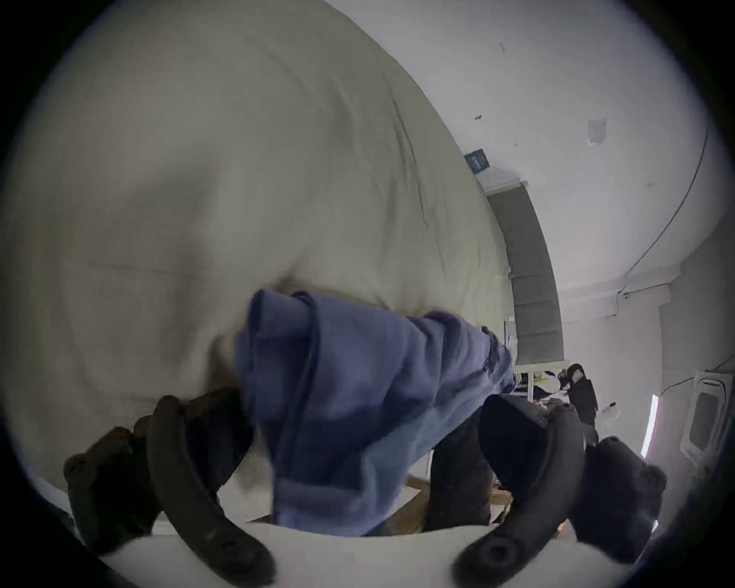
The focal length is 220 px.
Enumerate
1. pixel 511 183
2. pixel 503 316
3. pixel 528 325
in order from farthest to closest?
pixel 511 183 > pixel 528 325 > pixel 503 316

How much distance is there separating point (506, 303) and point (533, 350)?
379 mm

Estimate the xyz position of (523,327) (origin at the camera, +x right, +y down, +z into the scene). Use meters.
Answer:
(0.838, 0.179, 0.979)

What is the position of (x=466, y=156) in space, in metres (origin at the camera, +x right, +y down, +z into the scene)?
(0.600, -0.849, 1.075)

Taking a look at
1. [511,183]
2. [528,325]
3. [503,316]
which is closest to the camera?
[503,316]

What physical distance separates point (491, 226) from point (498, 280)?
340 millimetres

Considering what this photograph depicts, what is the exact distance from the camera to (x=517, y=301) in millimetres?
1022

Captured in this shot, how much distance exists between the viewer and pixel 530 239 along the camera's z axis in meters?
1.036

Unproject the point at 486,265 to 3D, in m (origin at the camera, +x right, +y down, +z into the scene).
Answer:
(0.358, -0.089, 0.592)

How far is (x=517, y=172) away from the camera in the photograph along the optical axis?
1.100m

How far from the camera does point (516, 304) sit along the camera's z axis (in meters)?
1.021

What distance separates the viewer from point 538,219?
102.9cm

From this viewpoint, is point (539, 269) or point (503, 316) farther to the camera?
point (539, 269)

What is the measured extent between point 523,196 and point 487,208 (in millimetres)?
428

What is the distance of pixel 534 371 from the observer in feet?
2.982

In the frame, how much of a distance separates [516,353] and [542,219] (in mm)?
1444

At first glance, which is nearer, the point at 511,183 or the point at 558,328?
the point at 558,328

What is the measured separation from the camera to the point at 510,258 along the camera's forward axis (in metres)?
1.088

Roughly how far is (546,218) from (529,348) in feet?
4.587

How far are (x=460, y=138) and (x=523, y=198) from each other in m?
0.586

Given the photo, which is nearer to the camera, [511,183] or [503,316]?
[503,316]

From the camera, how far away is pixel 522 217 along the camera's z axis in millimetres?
1089

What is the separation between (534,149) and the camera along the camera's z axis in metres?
0.879
